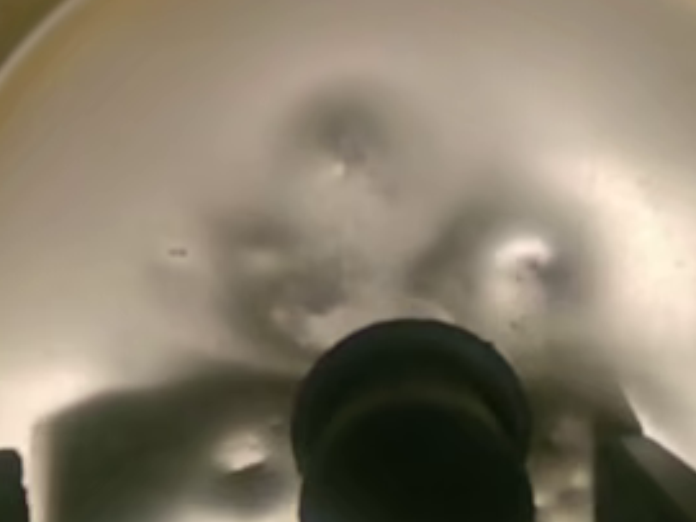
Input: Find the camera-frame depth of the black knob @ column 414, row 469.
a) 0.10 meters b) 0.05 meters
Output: a
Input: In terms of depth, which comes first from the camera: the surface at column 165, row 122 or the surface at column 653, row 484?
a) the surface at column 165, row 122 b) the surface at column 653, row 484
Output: b
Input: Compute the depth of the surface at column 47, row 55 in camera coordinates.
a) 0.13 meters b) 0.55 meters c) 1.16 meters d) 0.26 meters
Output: a
